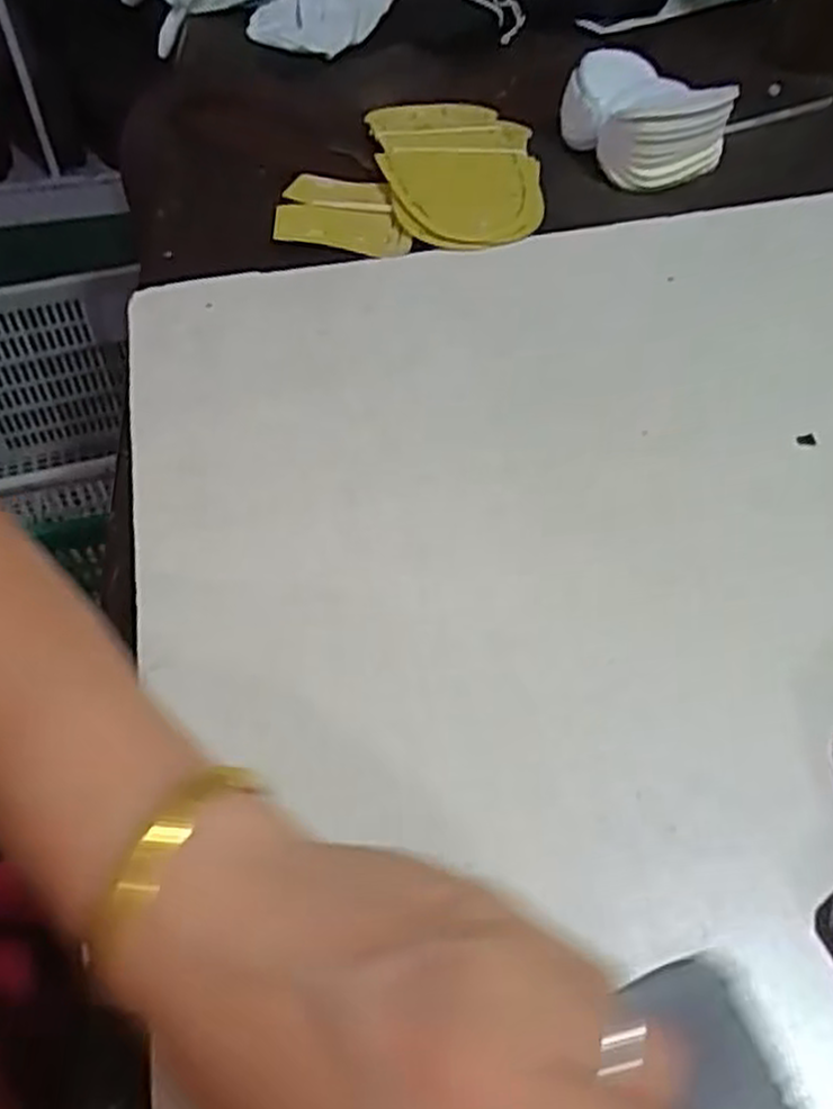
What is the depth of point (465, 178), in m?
0.550
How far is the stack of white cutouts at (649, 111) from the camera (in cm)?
57.2
